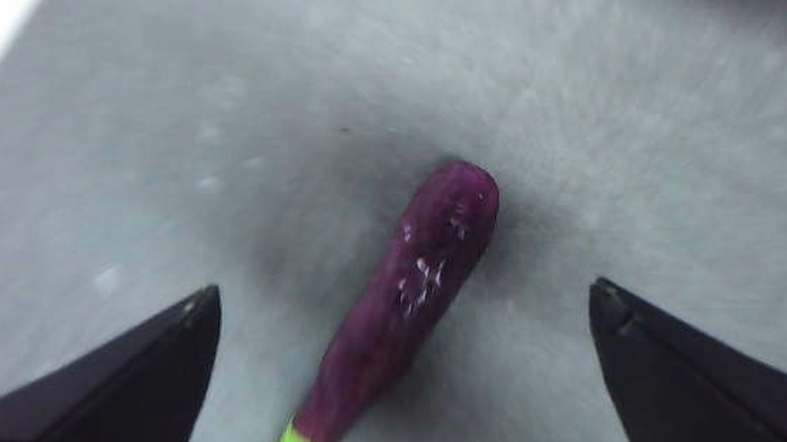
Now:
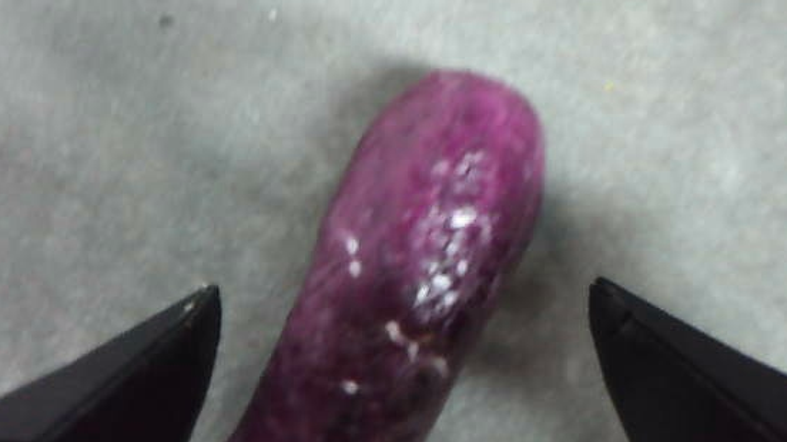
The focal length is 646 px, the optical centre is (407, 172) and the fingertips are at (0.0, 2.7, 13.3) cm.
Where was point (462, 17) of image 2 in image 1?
[479, 136]
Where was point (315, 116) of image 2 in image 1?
[406, 178]
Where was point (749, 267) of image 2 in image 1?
[595, 263]
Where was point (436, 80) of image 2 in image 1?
[455, 165]
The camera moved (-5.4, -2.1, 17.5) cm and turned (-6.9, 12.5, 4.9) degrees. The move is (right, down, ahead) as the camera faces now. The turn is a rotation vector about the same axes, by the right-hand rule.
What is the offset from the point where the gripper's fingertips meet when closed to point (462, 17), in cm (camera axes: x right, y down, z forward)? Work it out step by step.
Match in image 1: (479, 136)
Lens distortion: small
With the camera's turn undone = (479, 136) rotated by (6.9, -12.5, -4.9) degrees = (331, 57)
Shift in x = 331 - 462 = -131 px
Pixels from centre = 331 - 407 = -76 px
Depth = (focal length · move right - pixels from centre · move ahead) / shift = (646 · (-5.4) - (-76) · 17.5) / (-131) = (-3488.4 - (-1330)) / (-131) = -2158.4 / (-131) = 16.5 cm
Right of the camera = (x - centre x) · depth / focal length = (462 - 407) · 16.5 / 646 = 1.4 cm
Down from the camera = (y - centre y) · depth / focal length = (17 - 172) · 16.5 / 646 = -4.0 cm
From the fingertips = (right, down, depth) - fingertips = (1.4, -4.0, 16.5) - (0.0, 2.7, 13.3) = (1.4, -6.7, 3.2) cm
If I closed now, would that point be between the fingertips? no
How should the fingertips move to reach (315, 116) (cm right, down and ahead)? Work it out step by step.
Match in image 1: (406, 178)
Lens distortion: small
With the camera's turn undone = (406, 178) rotated by (6.9, -12.5, -4.9) degrees = (259, 105)
Shift in x = 259 - 315 = -56 px
Pixels from centre = 259 - 407 = -148 px
Depth = (focal length · move right - pixels from centre · move ahead) / shift = (646 · (-5.4) - (-148) · 17.5) / (-56) = (-3488.4 - (-2590)) / (-56) = -898.4 / (-56) = 16.0 cm
Right of the camera = (x - centre x) · depth / focal length = (315 - 407) · 16.0 / 646 = -2.3 cm
Down from the camera = (y - centre y) · depth / focal length = (116 - 172) · 16.0 / 646 = -1.4 cm
From the fingertips = (right, down, depth) - fingertips = (-2.3, -1.4, 16.0) - (0.0, 2.7, 13.3) = (-2.3, -4.1, 2.7) cm
If I closed now, would that point be between the fingertips? no
